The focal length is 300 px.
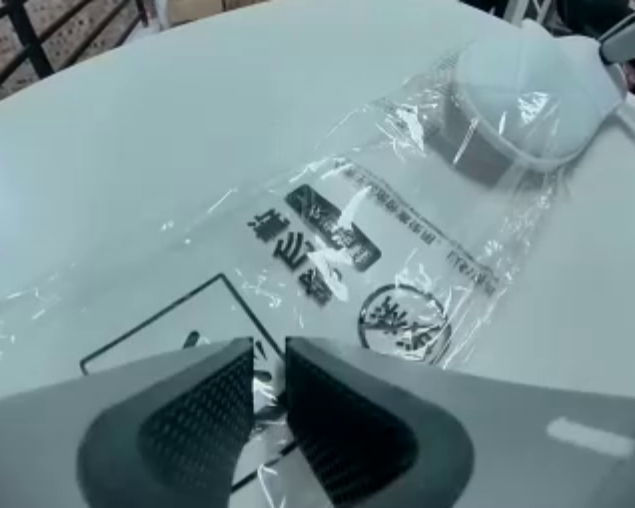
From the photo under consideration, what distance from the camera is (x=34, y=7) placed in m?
1.258

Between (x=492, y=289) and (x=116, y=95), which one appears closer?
(x=492, y=289)

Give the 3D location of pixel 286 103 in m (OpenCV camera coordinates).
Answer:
(-0.021, -0.109, 0.201)

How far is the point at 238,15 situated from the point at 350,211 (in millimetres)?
303

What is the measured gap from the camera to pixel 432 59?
25.7 centimetres

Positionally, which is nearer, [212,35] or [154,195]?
[154,195]

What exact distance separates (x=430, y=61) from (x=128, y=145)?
28.0 cm

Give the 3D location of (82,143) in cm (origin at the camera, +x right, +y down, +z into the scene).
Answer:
(-16.4, -7.3, 16.4)

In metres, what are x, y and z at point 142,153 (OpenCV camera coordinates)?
(-0.111, -0.062, 0.165)

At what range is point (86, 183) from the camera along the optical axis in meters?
0.150

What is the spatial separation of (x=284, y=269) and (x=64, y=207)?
0.446 ft

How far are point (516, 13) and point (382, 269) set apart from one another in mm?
1223

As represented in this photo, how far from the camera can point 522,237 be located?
162 mm

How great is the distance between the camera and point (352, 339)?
0.130m

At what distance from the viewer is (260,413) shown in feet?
0.412

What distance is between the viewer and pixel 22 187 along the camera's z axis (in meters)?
0.142

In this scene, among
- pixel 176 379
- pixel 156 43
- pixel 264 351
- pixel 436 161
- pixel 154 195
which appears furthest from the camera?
pixel 156 43

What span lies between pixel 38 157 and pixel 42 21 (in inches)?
116.62

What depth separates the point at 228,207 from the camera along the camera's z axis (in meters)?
0.154

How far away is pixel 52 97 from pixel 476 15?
0.556 metres

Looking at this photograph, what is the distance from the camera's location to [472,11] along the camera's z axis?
35.5cm

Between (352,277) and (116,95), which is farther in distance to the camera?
(116,95)

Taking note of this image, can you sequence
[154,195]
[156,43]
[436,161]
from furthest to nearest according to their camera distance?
1. [156,43]
2. [436,161]
3. [154,195]
